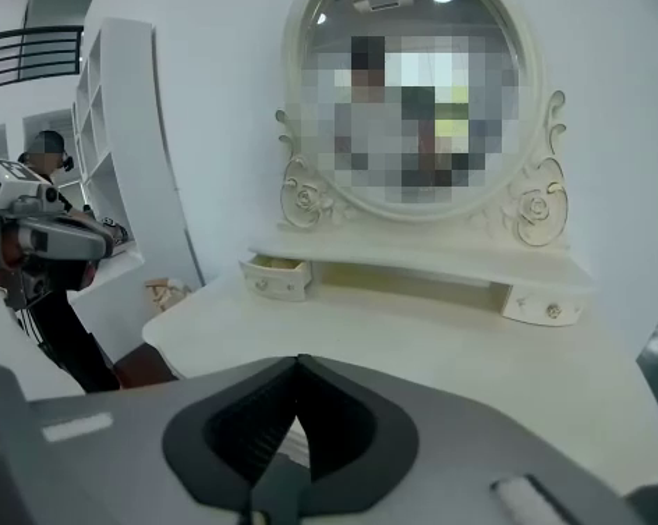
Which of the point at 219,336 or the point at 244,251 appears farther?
the point at 244,251

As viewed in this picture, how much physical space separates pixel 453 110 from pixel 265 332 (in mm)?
573

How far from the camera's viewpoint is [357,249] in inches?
17.62

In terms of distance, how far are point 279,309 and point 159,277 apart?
2.663 ft

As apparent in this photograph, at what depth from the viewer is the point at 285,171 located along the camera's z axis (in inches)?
20.46

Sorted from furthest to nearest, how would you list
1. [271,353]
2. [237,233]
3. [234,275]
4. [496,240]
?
[237,233] > [234,275] > [496,240] > [271,353]

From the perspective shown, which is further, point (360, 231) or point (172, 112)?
point (172, 112)

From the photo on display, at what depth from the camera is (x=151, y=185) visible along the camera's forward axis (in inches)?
28.44

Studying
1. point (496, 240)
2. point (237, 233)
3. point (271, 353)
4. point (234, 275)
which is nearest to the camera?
point (271, 353)

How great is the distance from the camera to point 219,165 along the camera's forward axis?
657mm

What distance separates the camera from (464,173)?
15.18 inches

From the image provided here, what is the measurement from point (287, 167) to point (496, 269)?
511 millimetres

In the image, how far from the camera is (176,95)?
1.962 feet

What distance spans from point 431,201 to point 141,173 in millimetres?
1093

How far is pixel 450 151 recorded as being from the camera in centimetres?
38.0

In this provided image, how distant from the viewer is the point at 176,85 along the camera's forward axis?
576mm

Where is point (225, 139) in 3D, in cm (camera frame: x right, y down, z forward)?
(-34.4, -42.2, 60.0)

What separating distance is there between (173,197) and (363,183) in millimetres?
923

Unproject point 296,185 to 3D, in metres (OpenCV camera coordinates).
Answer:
(-0.082, -0.199, 0.519)

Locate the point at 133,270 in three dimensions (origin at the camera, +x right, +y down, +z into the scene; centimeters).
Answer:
(-85.6, 4.0, 69.6)

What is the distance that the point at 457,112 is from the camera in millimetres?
345

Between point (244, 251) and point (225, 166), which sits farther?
point (244, 251)

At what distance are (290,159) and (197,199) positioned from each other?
0.572m
